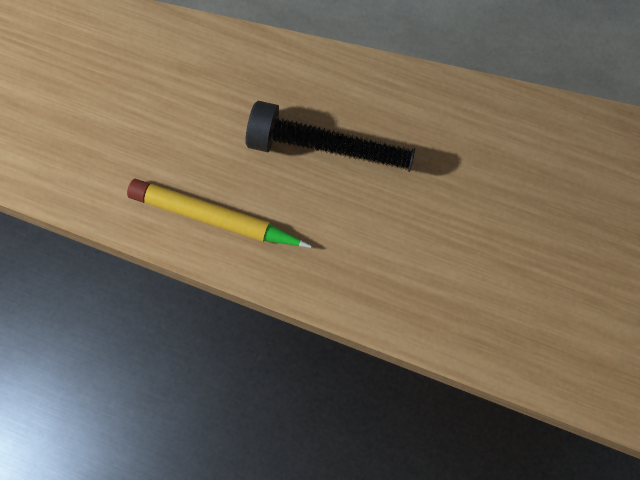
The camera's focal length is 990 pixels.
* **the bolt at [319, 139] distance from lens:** 0.615 m
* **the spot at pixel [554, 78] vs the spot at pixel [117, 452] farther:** the spot at pixel [117, 452]
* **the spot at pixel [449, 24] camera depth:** 0.596 m
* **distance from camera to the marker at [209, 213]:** 0.610 m
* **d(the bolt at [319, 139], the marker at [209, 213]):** 0.082 m
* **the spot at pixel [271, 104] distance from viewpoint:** 0.616 m
